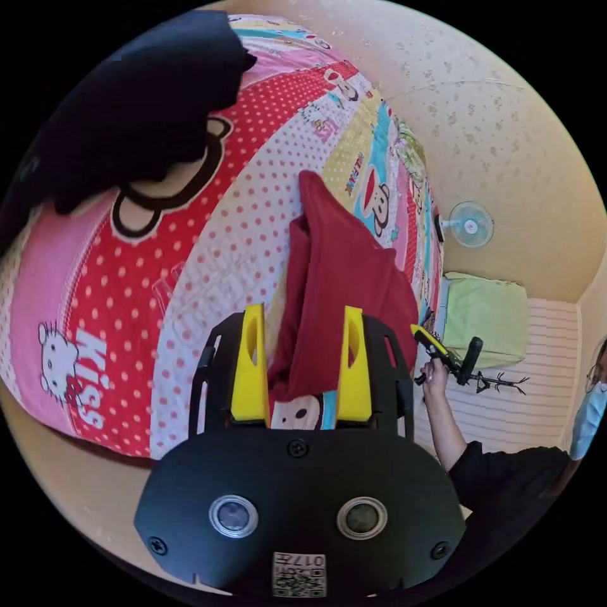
Camera-to-cartoon-print bedsheet near column 158, row 265 range?
[a] 0.554 m
[b] 0.155 m
[c] 0.293 m
b
Is the spot at pixel column 296, row 401 nearer to the point the photo was taken from than the spot at pixel column 220, row 269?
[a] Yes
[b] No
b
does the spot at pixel column 315, row 418 sit closer to the lens than the spot at pixel column 152, row 298 does
[a] No
[b] Yes
a
I'm trying to tell which is farther from the camera, the spot at pixel column 308, row 185 or the spot at pixel column 227, row 174.
[a] the spot at pixel column 227, row 174
[b] the spot at pixel column 308, row 185
b
Give an estimate of the distance between the spot at pixel column 227, row 174 and the cartoon-print bedsheet near column 158, row 265.
[a] 0.345 m
[b] 0.229 m
[c] 0.101 m
[d] 0.152 m
d
What's the camera depth reading for the spot at pixel column 398, row 186?
[a] 0.624 m
[b] 0.302 m
a
